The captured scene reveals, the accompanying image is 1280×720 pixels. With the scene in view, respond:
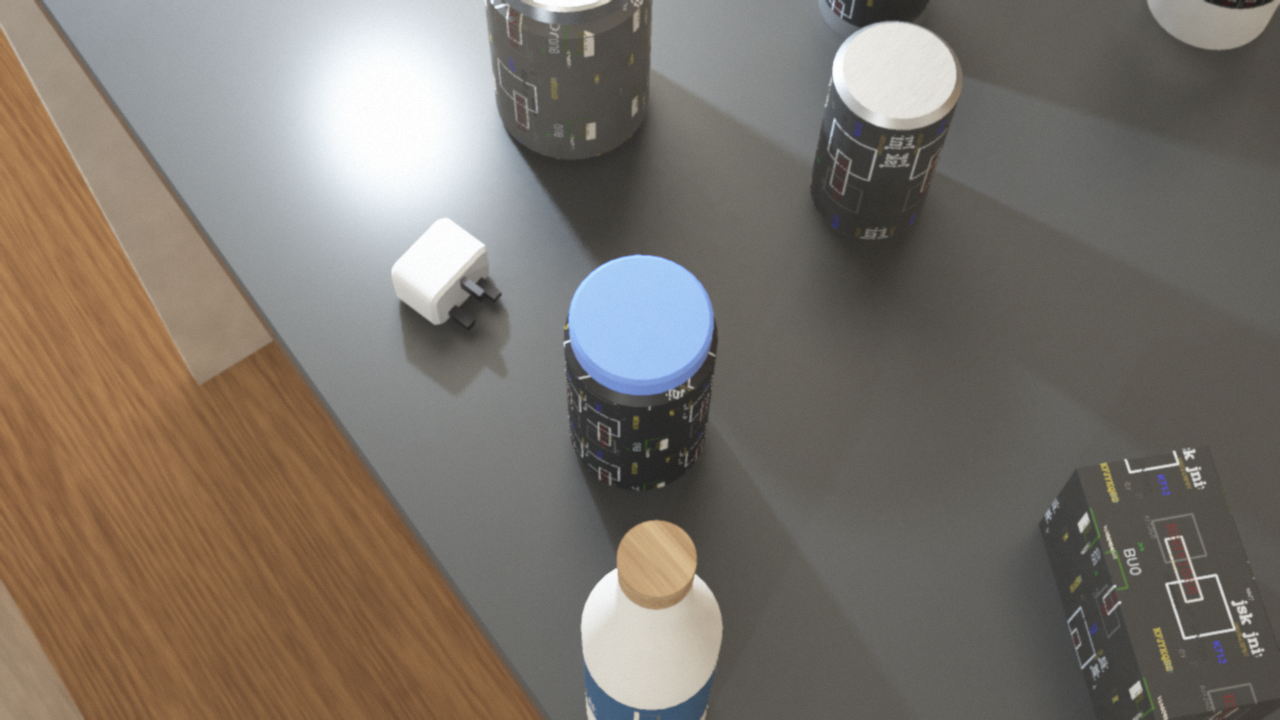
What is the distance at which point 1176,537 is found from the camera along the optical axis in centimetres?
80.2

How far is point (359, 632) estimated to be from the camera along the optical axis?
1794 mm

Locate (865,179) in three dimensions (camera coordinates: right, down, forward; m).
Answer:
(0.119, -0.096, 0.901)

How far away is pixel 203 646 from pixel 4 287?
50.3cm

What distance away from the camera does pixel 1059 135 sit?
99.2 cm

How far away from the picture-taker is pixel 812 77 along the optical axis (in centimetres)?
100.7

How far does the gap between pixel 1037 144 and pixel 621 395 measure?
0.34 meters

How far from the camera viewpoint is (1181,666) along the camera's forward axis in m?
0.78

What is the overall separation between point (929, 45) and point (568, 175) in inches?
8.81

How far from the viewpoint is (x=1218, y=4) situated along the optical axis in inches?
38.65

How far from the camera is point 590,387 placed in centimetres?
79.2

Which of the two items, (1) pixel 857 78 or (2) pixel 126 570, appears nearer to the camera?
(1) pixel 857 78

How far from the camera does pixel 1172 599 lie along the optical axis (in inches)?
31.05

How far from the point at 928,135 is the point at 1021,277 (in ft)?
0.42

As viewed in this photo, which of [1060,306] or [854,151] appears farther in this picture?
[1060,306]

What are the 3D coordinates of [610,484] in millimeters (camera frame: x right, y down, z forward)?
(-15, 65, 890)

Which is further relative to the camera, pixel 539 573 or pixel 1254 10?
pixel 1254 10

